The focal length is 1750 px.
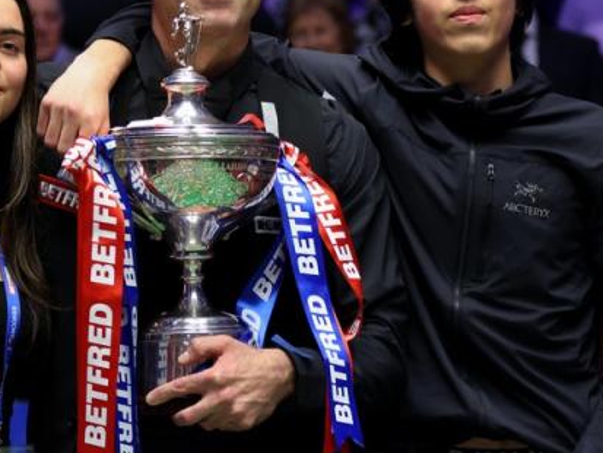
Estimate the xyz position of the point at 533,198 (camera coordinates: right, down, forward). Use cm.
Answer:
(39, -5, 297)

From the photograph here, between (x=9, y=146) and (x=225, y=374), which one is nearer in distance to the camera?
(x=225, y=374)

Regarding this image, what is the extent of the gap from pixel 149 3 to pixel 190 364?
0.90 metres

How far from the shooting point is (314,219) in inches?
102

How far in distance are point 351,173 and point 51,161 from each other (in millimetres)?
489

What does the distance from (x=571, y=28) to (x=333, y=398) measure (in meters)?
4.95

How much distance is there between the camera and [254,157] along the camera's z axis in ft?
7.87

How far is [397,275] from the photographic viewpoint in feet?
9.22

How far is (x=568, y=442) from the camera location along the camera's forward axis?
2.92 meters

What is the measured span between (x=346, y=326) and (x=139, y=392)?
34cm

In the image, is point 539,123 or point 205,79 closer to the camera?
point 205,79

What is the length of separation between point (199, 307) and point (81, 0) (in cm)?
463

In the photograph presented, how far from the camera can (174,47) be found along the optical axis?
2.69m

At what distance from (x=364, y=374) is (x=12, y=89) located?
0.73 m

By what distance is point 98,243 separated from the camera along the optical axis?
8.25ft

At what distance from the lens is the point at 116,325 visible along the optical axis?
98.8 inches

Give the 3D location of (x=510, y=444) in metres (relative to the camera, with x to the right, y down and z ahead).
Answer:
(0.35, 0.36, 2.92)

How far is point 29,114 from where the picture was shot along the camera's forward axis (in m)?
2.85

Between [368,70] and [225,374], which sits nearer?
[225,374]

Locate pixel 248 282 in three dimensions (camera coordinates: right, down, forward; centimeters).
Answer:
(-8, 9, 271)

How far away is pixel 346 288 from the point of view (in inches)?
108
